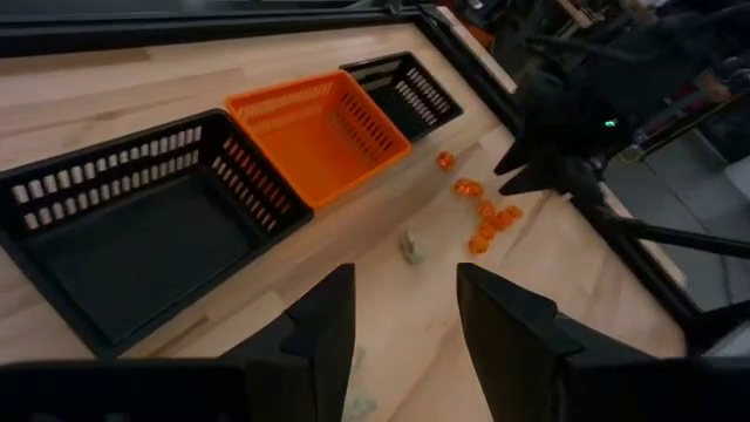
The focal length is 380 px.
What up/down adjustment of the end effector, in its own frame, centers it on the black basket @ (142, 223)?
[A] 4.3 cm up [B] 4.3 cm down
[B]
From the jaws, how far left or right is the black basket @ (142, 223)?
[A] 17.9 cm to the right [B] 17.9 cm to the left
[B]
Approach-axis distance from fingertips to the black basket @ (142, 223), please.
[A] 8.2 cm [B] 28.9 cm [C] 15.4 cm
[C]
